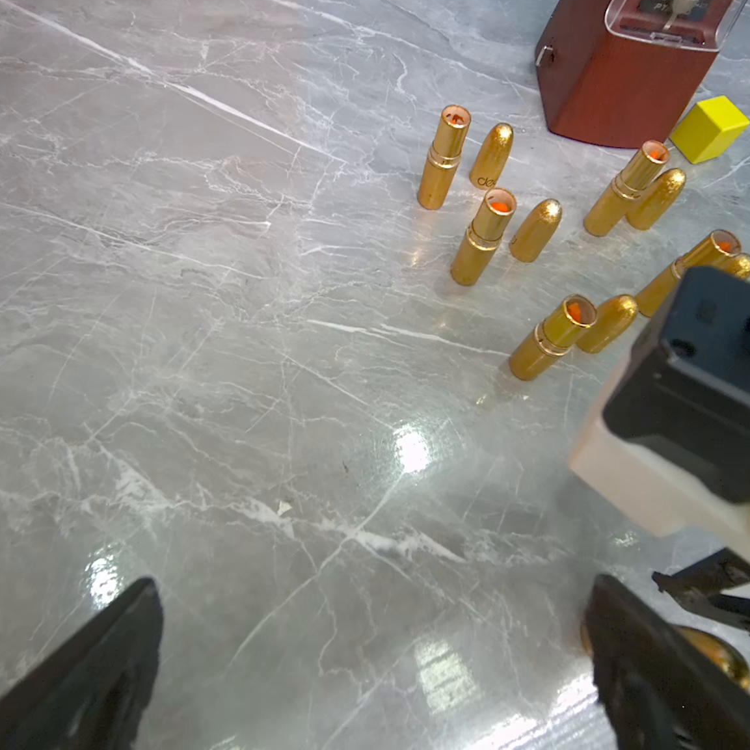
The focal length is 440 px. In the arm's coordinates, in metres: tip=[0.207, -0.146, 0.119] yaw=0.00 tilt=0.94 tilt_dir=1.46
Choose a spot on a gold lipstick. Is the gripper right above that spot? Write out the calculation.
Gold lipstick: at (453, 122)
Spot straight below the gripper: (341, 592)
Error right in the image: about 0.049 m
Error up in the image: about 0.217 m
Image right, in the arm's axes = (cos(yaw), sin(yaw)) = (cos(0.00), sin(0.00)) = (1.000, 0.000)
Image up, in the arm's axes = (-sin(yaw), cos(yaw)) = (0.000, 1.000)
Move = error right * image right + error up * image up = 0.049 * (1.000, 0.000) + 0.217 * (0.000, 1.000) = (0.049, 0.217) m
Target = tip + move = (0.207, -0.146) + (0.049, 0.217) = (0.256, 0.071) m
Length of the move = sqrt(0.049^2 + 0.217^2) = 0.222 m
Lined up (within 0.02 m)? 0.222 >= 0.02, so no
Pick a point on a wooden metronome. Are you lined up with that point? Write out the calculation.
Wooden metronome: at (622, 60)
Spot straight below the gripper: (341, 592)
Error right in the image: about 0.166 m
Error up in the image: about 0.288 m
Image right, in the arm's axes = (cos(yaw), sin(yaw)) = (cos(0.00), sin(0.00)) = (1.000, 0.000)
Image up, in the arm's axes = (-sin(yaw), cos(yaw)) = (0.000, 1.000)
Move = error right * image right + error up * image up = 0.166 * (1.000, 0.000) + 0.288 * (0.000, 1.000) = (0.166, 0.288) m
Target = tip + move = (0.207, -0.146) + (0.166, 0.288) = (0.373, 0.142) m
Length of the move = sqrt(0.166^2 + 0.288^2) = 0.332 m
Lined up (within 0.02 m)? 0.332 >= 0.02, so no
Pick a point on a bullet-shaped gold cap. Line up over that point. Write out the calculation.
Bullet-shaped gold cap: at (536, 231)
Spot straight below the gripper: (341, 592)
Error right in the image: about 0.105 m
Error up in the image: about 0.177 m
Image right, in the arm's axes = (cos(yaw), sin(yaw)) = (cos(0.00), sin(0.00)) = (1.000, 0.000)
Image up, in the arm's axes = (-sin(yaw), cos(yaw)) = (0.000, 1.000)
Move = error right * image right + error up * image up = 0.105 * (1.000, 0.000) + 0.177 * (0.000, 1.000) = (0.105, 0.177) m
Target = tip + move = (0.207, -0.146) + (0.105, 0.177) = (0.312, 0.031) m
Length of the move = sqrt(0.105^2 + 0.177^2) = 0.206 m
Lined up before the move (within 0.02 m)? 0.206 >= 0.02, so no
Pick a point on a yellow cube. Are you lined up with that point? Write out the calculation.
Yellow cube: at (713, 122)
Spot straight below the gripper: (341, 592)
Error right in the image: about 0.253 m
Error up in the image: about 0.280 m
Image right, in the arm's axes = (cos(yaw), sin(yaw)) = (cos(0.00), sin(0.00)) = (1.000, 0.000)
Image up, in the arm's axes = (-sin(yaw), cos(yaw)) = (0.000, 1.000)
Move = error right * image right + error up * image up = 0.253 * (1.000, 0.000) + 0.280 * (0.000, 1.000) = (0.253, 0.280) m
Target = tip + move = (0.207, -0.146) + (0.253, 0.280) = (0.460, 0.134) m
Length of the move = sqrt(0.253^2 + 0.280^2) = 0.377 m
Lined up (within 0.02 m)? 0.377 >= 0.02, so no
